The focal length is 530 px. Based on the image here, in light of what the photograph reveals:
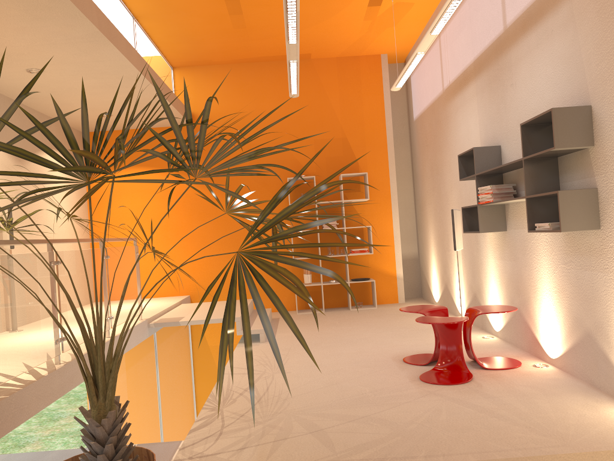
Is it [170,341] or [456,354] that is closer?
[456,354]

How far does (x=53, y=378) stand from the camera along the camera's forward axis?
11.8 feet

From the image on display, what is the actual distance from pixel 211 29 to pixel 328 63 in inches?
83.1

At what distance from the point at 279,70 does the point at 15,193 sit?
4.13 metres

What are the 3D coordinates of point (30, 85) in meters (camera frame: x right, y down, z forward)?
(-1.24, -0.65, 2.38)

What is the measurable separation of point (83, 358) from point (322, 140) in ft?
19.6

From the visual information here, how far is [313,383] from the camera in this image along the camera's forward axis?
4110 millimetres

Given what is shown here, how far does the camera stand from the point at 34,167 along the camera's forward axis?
6.55m

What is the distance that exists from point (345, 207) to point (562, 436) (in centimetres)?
563

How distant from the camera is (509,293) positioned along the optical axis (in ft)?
16.2

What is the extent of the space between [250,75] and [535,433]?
6.69 m

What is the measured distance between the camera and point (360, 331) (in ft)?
20.0

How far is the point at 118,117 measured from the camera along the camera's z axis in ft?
6.80

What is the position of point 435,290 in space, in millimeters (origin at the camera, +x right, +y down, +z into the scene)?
(1848, 866, 7642)

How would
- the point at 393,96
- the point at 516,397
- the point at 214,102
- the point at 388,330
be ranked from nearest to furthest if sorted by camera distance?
1. the point at 516,397
2. the point at 388,330
3. the point at 214,102
4. the point at 393,96

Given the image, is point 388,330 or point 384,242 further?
point 384,242

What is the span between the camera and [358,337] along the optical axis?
19.0 feet

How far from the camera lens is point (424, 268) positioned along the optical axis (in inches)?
323

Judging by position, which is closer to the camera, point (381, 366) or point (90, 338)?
point (90, 338)

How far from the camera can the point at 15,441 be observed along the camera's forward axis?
10.3 ft

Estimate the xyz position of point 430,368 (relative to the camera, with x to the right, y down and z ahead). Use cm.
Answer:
(100, 112, 432)

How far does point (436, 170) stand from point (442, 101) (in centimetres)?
94

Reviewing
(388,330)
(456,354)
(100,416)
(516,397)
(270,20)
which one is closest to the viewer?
(100,416)
